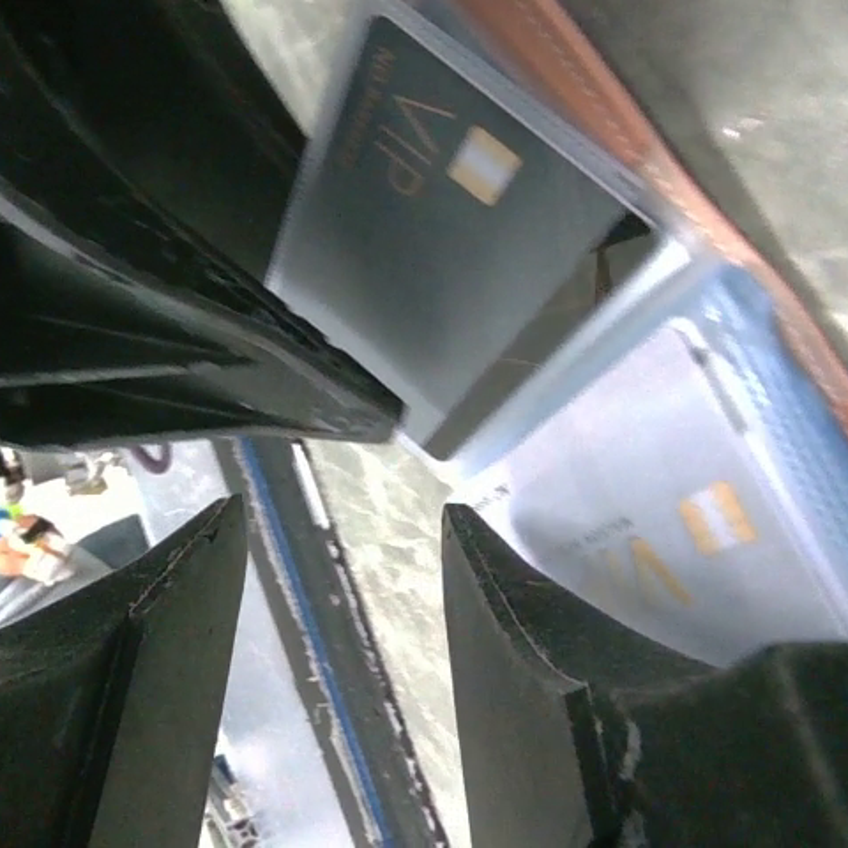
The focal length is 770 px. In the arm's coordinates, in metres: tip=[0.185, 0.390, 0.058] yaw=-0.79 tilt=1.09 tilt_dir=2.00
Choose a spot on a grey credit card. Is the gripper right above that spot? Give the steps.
Grey credit card: pixel (446, 228)
Spot straight below the gripper: (511, 457)
Offset right in the image: about -0.004 m
Offset up in the image: about 0.052 m
Image right, in the arm's axes = (cos(yaw), sin(yaw)) = (cos(-0.79), sin(-0.79)) = (0.704, -0.710)
Image up, in the arm's axes = (-sin(yaw), cos(yaw)) = (0.710, 0.704)
Move = offset right * image right + offset up * image up = -0.004 * (0.704, -0.710) + 0.052 * (0.710, 0.704) = (0.034, 0.039) m
Target = tip + move = (0.185, 0.390) + (0.034, 0.039) = (0.219, 0.429) m
Distance to move = sqrt(0.034^2 + 0.039^2) = 0.052 m
Lined up (within 0.02 m)? 0.052 >= 0.02, so no
